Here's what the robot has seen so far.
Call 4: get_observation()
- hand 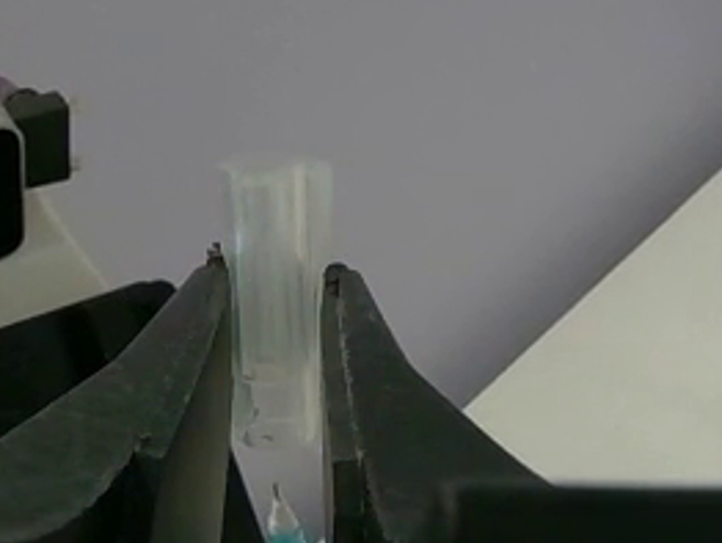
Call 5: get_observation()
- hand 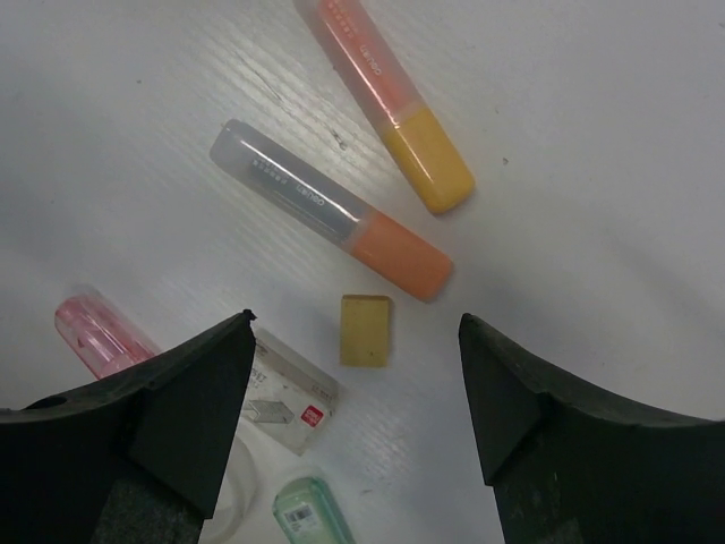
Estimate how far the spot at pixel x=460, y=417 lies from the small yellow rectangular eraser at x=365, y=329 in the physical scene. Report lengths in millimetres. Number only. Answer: 69
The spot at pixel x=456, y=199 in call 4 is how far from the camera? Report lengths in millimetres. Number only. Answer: 856
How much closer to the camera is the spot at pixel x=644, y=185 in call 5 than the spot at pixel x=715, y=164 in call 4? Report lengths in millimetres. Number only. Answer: 742
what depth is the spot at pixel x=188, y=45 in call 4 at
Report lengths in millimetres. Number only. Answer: 759
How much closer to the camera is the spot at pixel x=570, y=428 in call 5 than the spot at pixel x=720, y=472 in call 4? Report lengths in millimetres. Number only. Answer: 557
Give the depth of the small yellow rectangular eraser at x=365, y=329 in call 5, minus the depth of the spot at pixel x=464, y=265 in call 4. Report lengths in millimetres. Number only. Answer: -664
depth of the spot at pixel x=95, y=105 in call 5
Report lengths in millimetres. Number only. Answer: 202
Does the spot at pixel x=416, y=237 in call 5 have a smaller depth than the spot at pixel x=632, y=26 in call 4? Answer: yep
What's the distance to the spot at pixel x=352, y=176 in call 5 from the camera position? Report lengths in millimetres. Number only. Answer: 205
